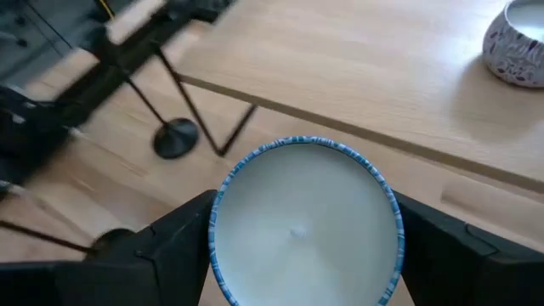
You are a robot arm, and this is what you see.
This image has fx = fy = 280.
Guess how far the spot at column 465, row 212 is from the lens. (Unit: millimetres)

284 mm.

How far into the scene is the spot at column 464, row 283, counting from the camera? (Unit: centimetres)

6.4 cm.

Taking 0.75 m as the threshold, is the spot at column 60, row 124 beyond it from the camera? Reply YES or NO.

NO.

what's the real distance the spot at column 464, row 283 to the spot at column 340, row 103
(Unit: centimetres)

15.2 cm.

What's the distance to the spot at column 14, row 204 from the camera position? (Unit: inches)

14.8 in.

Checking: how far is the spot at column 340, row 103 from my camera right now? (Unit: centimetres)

20.0 cm.

